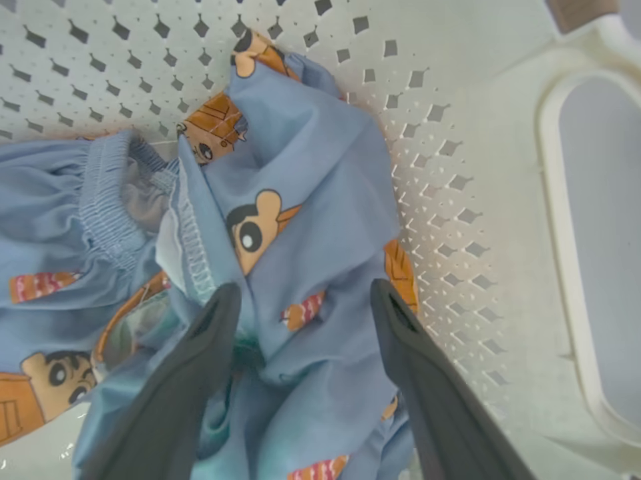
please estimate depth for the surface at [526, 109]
84 mm
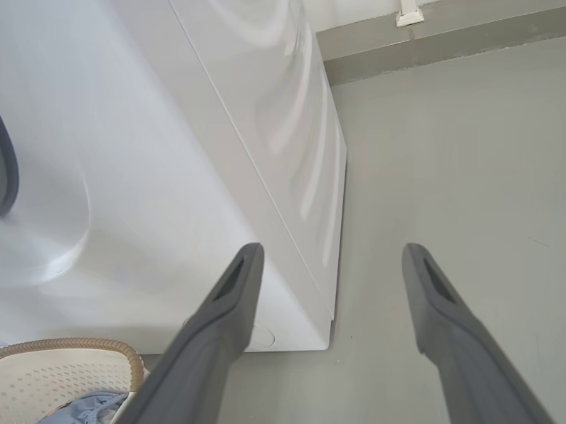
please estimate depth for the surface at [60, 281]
376 mm
